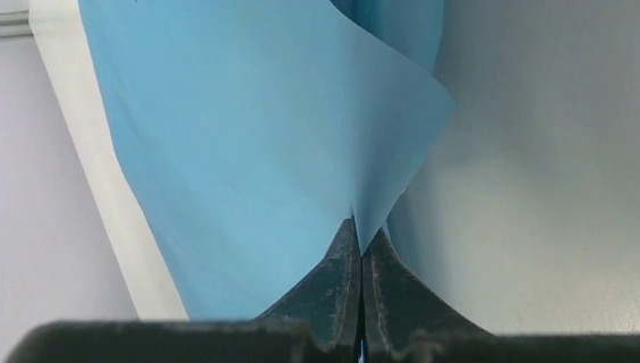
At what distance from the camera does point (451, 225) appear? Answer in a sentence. The camera's distance to point (451, 225) comes out to 6.7 inches.
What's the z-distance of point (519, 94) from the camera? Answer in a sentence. From the lens, point (519, 94) is about 5.3 inches away.
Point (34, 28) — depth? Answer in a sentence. The camera sees point (34, 28) at a depth of 29.4 inches.
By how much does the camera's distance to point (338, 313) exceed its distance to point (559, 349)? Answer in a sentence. How much farther point (338, 313) is than point (559, 349) from the camera: 1.9 inches.
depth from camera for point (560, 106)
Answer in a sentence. Looking through the camera, point (560, 106) is about 4.9 inches away.
